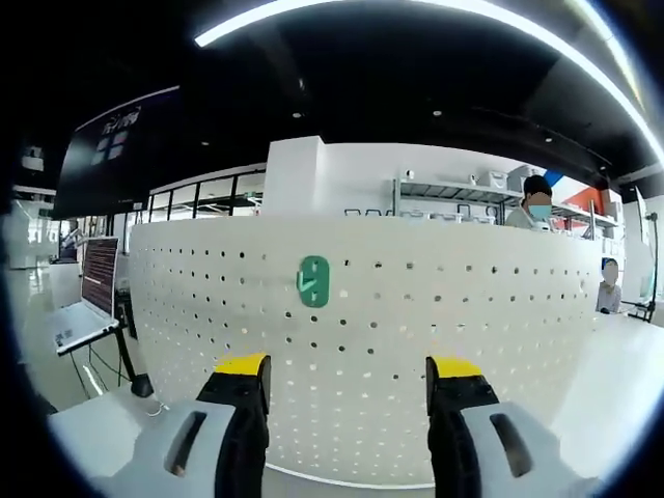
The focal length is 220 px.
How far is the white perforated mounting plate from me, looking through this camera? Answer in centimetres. 15.6
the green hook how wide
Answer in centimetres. 2.8
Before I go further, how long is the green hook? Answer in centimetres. 4.4
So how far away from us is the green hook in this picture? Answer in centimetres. 18.2
